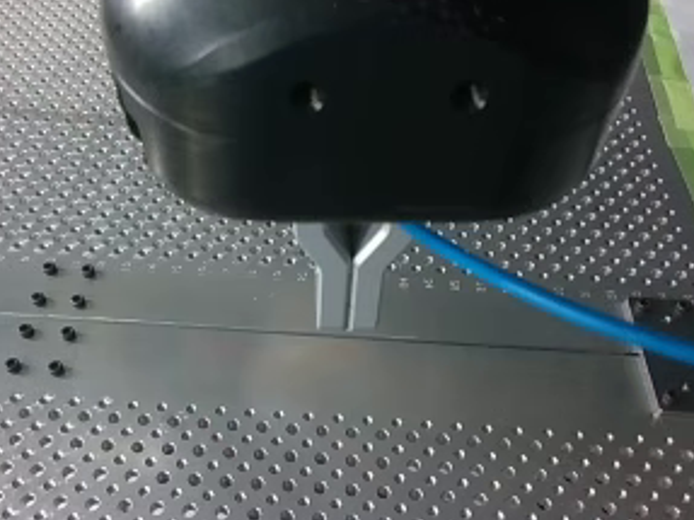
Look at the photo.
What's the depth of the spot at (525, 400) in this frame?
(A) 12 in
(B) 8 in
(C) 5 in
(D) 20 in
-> D
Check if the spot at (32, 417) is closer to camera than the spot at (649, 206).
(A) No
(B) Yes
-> B
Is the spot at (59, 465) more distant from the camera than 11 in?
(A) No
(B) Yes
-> B
